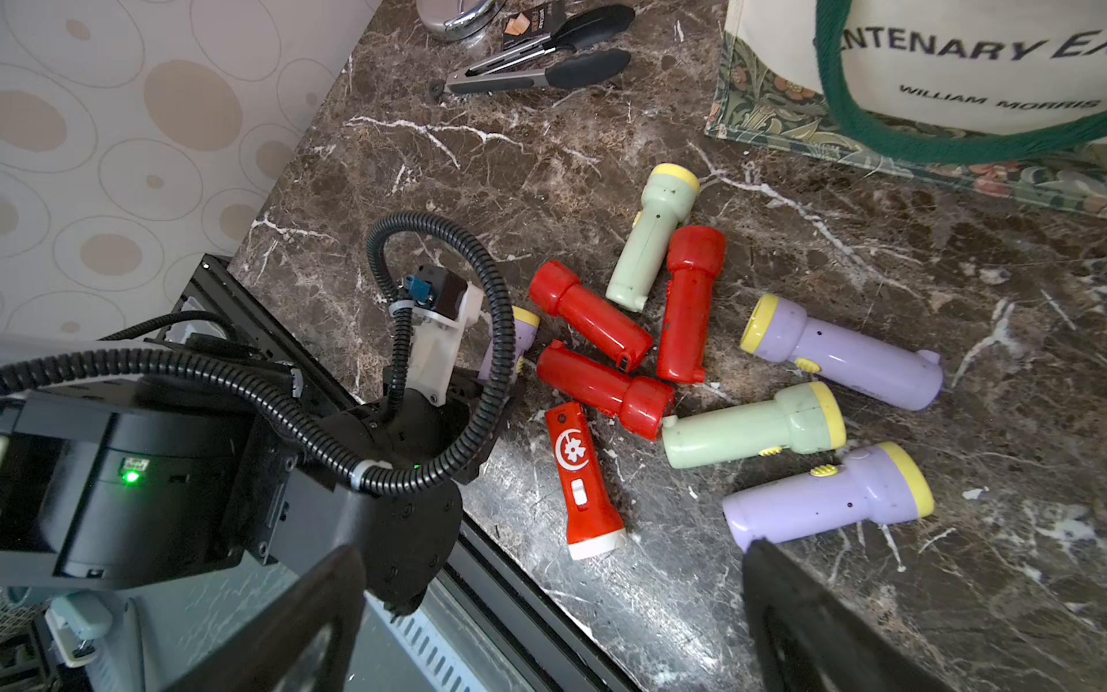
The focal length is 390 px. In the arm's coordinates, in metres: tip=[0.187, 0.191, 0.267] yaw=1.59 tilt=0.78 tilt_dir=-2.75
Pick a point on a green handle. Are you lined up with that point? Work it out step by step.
Green handle: at (908, 147)
Where the gripper would land if it went straight down: (655, 483)
Error right in the picture ≈ 0.167 m
Error up in the picture ≈ 0.189 m
Picture right, in the arm's axes = (cos(yaw), sin(yaw)) = (cos(1.59), sin(1.59)) = (-0.019, 1.000)
Picture up, in the arm's axes = (-sin(yaw), cos(yaw)) = (-1.000, -0.019)
Move = error right × picture right + error up × picture up = 0.167 × (-0.019, 1.000) + 0.189 × (-1.000, -0.019) = (-0.192, 0.163) m
New position = tip + move = (0.187, 0.191) + (-0.192, 0.163) = (-0.005, 0.354) m
Length of the move = √((-0.192)² + 0.163²) = 0.252 m
Lined up (within 0.02 m)? 0.252 ≥ 0.02, so no
